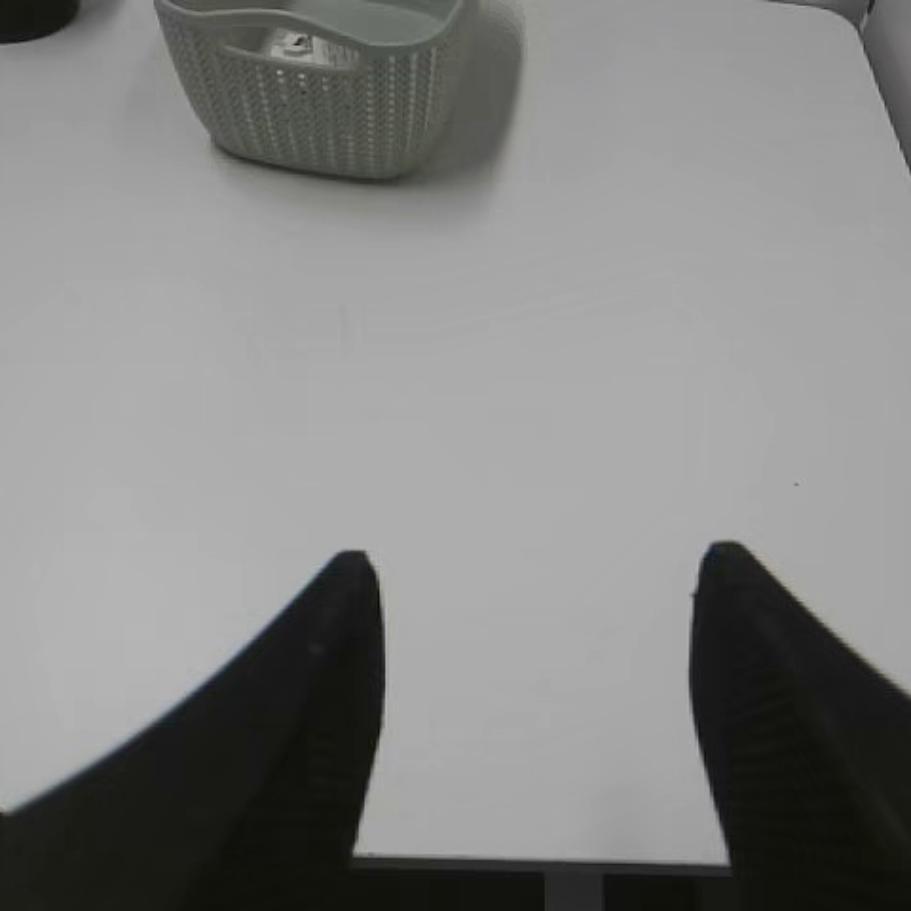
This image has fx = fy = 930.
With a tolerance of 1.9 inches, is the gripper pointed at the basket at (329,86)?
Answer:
No.
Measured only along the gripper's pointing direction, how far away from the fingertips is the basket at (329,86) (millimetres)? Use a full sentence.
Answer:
The axial distance from the jaws to the basket at (329,86) is 374 millimetres.
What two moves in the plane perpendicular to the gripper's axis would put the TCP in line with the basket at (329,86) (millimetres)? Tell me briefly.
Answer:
Shift 96 millimetres to the left and 34 millimetres up.
